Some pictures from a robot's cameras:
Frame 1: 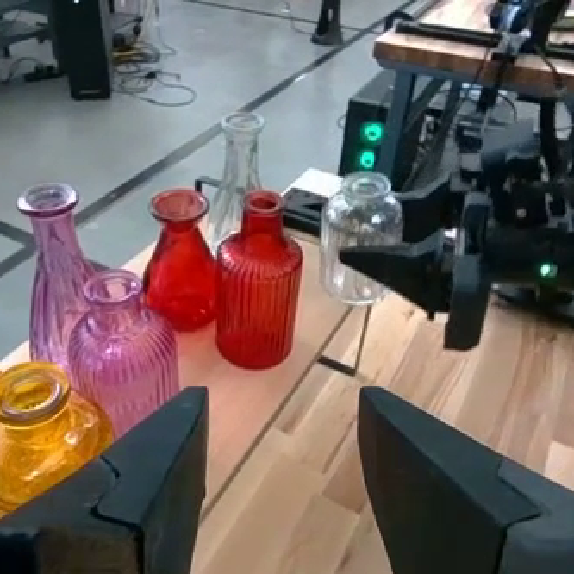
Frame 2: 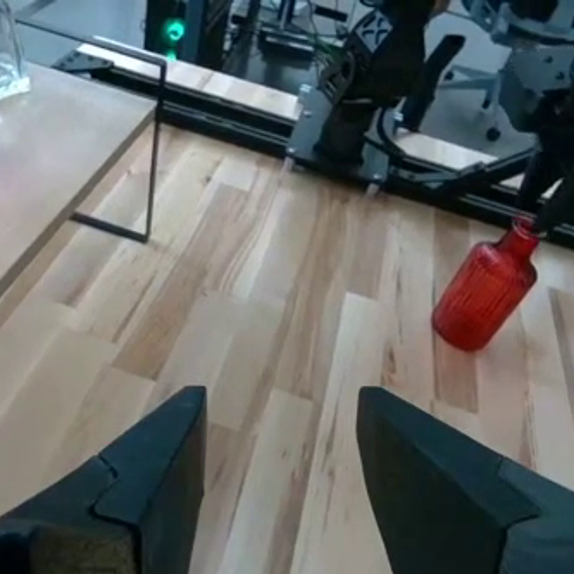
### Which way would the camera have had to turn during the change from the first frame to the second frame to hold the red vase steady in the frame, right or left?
Right.

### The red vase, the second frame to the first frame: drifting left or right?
Left.

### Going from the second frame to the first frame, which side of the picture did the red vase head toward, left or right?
Left.

